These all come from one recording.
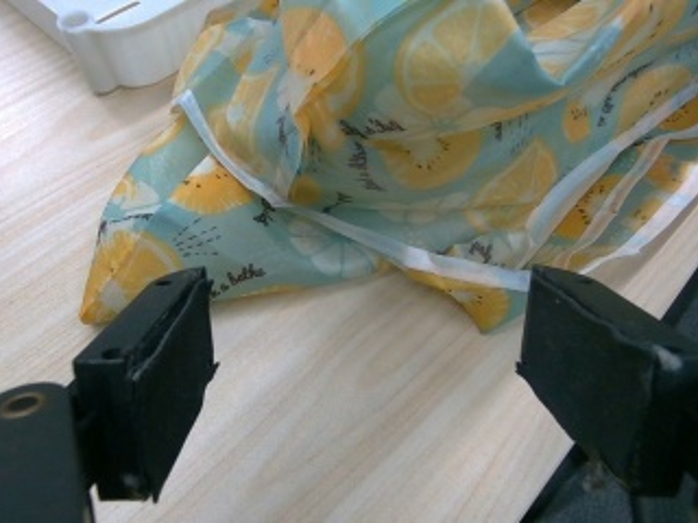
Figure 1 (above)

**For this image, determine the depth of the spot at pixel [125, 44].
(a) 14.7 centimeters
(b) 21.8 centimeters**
(b)

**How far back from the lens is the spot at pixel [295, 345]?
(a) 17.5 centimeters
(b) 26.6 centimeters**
(a)

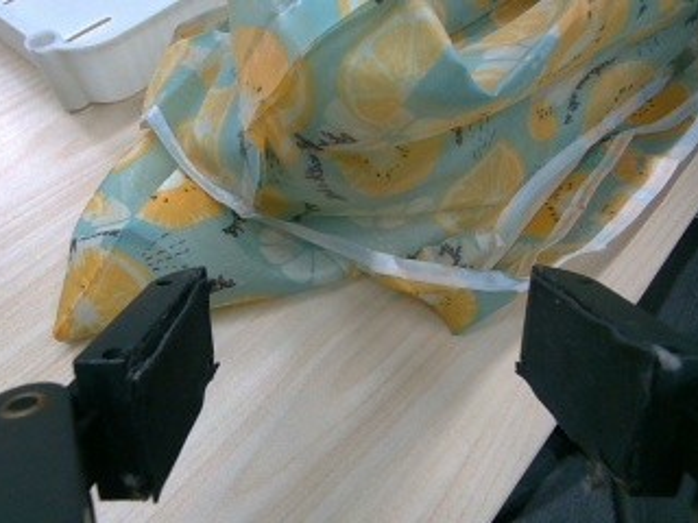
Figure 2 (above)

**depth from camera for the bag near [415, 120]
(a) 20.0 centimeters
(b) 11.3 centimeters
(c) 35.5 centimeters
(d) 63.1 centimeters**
(b)

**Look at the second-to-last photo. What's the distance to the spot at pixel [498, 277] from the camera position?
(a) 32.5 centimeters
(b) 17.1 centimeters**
(b)

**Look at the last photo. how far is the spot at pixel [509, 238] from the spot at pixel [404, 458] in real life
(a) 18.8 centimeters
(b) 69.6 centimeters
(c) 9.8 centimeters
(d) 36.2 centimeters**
(c)

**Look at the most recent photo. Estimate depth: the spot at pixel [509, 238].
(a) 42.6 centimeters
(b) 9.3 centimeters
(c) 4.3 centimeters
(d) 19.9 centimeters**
(d)

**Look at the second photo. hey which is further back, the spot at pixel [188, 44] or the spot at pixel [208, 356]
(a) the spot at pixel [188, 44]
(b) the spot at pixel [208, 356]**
(a)

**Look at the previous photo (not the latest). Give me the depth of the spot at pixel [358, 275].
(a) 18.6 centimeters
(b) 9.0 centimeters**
(a)

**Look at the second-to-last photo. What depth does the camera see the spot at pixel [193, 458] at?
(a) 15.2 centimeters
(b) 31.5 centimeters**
(a)

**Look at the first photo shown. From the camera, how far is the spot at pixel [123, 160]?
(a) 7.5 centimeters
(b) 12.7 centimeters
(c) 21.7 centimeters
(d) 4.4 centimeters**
(c)

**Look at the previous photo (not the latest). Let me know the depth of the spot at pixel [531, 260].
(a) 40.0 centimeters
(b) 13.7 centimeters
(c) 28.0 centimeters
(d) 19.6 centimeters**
(d)

